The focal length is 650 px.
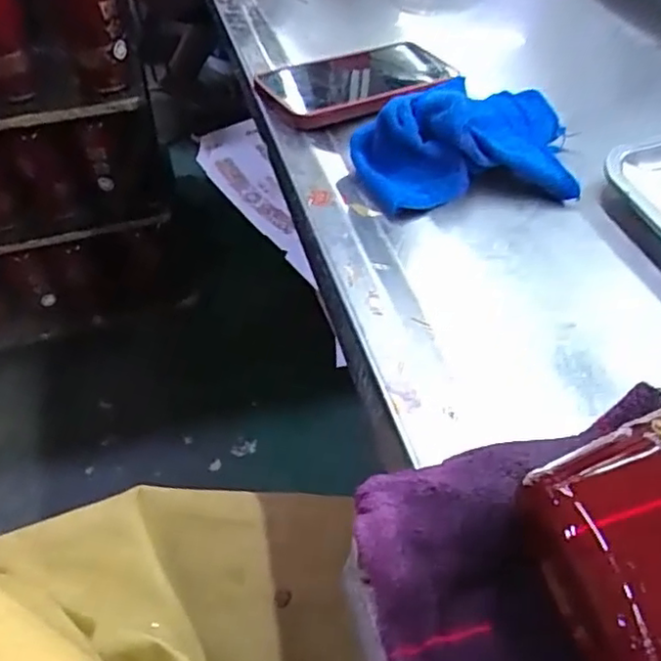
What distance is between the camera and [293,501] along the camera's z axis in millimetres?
442

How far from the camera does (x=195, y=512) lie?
42.9cm

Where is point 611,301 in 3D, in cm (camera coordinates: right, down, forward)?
(16.3, -1.7, 37.9)

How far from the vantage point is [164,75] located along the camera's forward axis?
1.752 meters

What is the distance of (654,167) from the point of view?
472mm

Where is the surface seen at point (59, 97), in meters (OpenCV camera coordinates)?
(-0.412, -0.354, 0.993)

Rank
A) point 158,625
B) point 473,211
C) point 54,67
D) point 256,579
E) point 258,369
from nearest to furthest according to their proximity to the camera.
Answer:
point 158,625
point 256,579
point 473,211
point 54,67
point 258,369

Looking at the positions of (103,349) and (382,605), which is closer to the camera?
(382,605)

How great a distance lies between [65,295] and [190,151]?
0.605m

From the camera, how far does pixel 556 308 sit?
1.246 feet

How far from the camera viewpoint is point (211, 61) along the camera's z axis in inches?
76.34

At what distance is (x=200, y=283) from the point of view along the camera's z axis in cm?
120.9

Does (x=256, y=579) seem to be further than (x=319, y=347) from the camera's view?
No

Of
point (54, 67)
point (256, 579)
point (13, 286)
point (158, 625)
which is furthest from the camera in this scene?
point (13, 286)

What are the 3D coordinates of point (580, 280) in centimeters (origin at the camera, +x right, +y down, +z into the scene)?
(15.2, -3.1, 39.8)

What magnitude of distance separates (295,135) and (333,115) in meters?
0.040

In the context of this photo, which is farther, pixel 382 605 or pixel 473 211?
pixel 473 211

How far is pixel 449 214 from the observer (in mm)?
451

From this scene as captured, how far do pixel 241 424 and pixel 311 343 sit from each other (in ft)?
0.716

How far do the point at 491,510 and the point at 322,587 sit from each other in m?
0.193

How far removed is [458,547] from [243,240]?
95.2 cm

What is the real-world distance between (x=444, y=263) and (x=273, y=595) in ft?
0.759

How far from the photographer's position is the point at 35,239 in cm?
107.2
